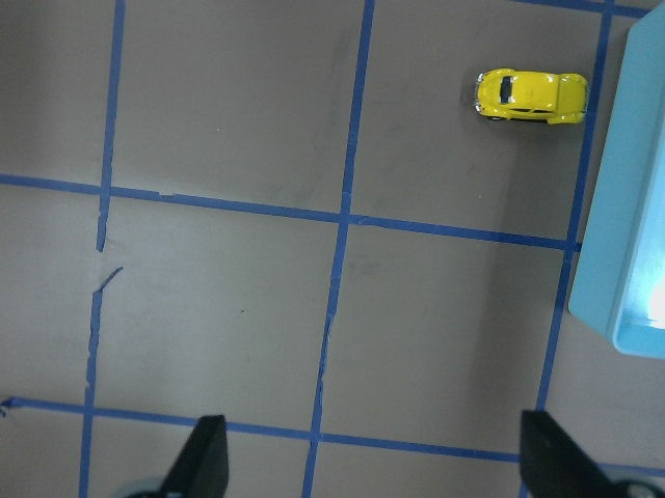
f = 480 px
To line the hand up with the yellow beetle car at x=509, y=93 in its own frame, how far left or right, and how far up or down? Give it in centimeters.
The gripper should go 15.5 cm right and 17.2 cm up.
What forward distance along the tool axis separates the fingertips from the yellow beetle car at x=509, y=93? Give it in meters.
0.324 m in the pointing direction.
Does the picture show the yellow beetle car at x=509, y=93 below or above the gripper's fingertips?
In the picture, the yellow beetle car at x=509, y=93 is above the gripper's fingertips.
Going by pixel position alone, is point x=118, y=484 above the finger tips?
No.
